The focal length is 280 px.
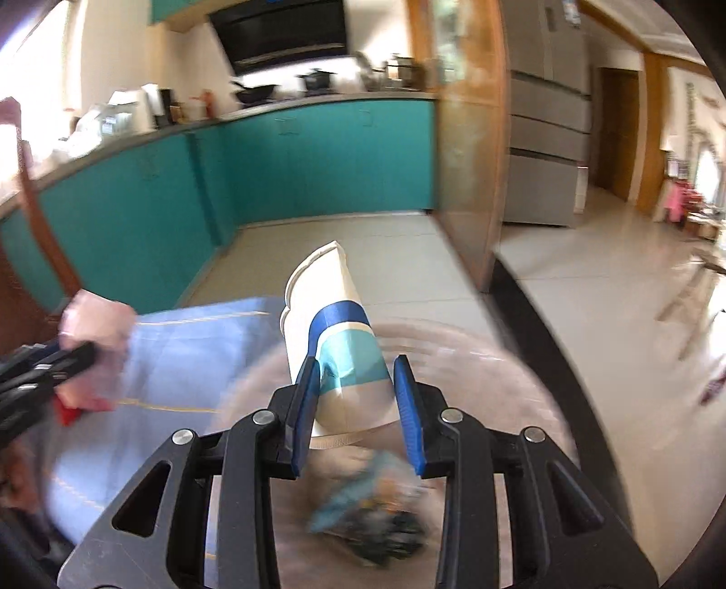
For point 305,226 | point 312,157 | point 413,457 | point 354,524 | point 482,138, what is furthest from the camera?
point 305,226

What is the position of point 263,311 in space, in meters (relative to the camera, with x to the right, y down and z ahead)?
(-0.135, 0.025, 0.379)

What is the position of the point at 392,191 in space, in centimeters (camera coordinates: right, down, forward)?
(20.5, -63.0, 163.5)

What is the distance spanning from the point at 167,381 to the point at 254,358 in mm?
128

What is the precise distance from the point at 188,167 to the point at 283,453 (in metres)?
1.453

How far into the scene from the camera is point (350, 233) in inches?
62.36

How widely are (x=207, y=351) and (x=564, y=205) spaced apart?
82.11 inches

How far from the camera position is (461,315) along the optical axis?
0.994 m

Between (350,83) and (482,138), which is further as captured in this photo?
(350,83)

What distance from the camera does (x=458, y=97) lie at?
983 millimetres

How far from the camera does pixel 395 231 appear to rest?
1562 millimetres

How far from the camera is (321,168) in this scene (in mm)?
1536

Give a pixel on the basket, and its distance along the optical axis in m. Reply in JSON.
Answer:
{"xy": [499, 362], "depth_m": 0.226}

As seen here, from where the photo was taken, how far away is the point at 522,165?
1.330 m

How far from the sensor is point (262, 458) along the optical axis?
0.201 ft

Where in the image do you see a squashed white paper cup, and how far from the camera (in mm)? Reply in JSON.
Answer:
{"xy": [331, 335], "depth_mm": 128}

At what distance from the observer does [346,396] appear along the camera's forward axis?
109 millimetres

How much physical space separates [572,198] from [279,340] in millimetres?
2038

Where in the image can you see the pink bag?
[97,326]
